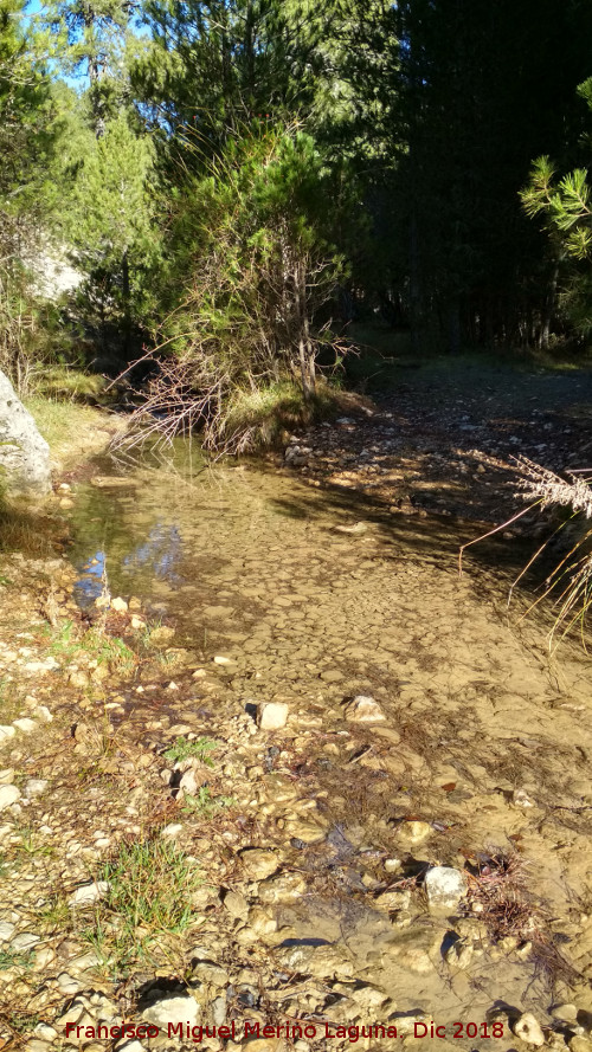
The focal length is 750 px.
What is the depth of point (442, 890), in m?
2.587
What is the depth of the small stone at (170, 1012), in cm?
206.4
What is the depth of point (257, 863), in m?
2.699
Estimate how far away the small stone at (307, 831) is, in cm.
289.1
